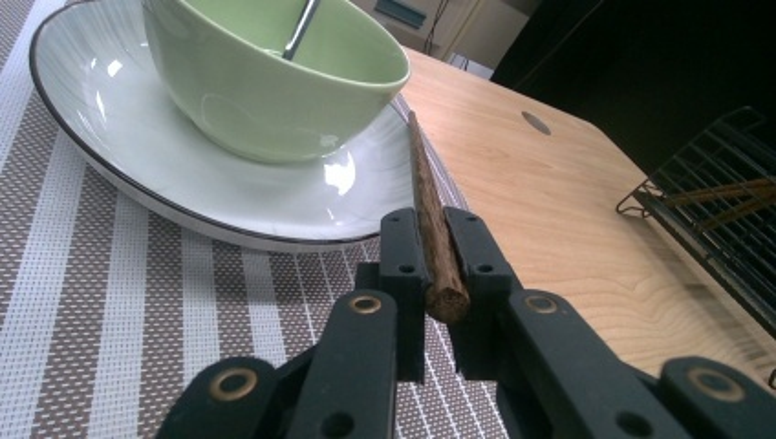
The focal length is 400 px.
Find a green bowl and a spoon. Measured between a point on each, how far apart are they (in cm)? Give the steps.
Green bowl: pixel (279, 108), depth ≈ 15.5 cm
Spoon: pixel (297, 39), depth ≈ 21.2 cm
Gap across the image ≈ 5.4 cm
Depth gap = 21.2 - 15.5 = 5.7 cm
Distance = √(gap across the image² + depth gap²) = √(5.4² + 5.7²) = 7.9 cm
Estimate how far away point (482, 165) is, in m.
0.348
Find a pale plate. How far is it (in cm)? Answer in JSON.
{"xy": [297, 207], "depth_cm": 19.0}
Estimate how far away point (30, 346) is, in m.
0.110
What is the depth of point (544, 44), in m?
1.465
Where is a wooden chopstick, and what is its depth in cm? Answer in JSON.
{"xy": [445, 293], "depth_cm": 7.6}
